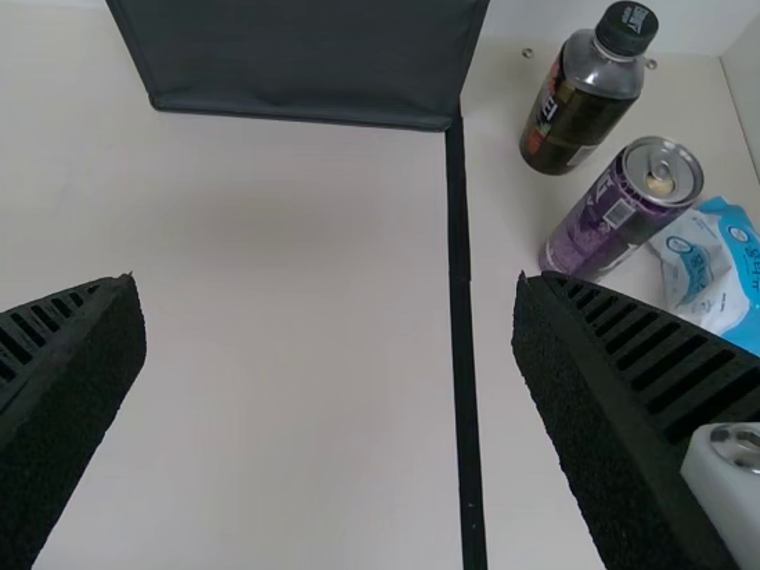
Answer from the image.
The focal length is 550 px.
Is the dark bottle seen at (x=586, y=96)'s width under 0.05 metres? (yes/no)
no
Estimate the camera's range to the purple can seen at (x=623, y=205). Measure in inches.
14.1 inches
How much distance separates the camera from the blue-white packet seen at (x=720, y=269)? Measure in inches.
16.9 inches
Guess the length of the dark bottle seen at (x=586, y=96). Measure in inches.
6.4 inches
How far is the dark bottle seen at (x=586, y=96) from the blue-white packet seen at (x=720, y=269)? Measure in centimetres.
17.4 centimetres
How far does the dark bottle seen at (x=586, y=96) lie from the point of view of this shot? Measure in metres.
0.430 metres
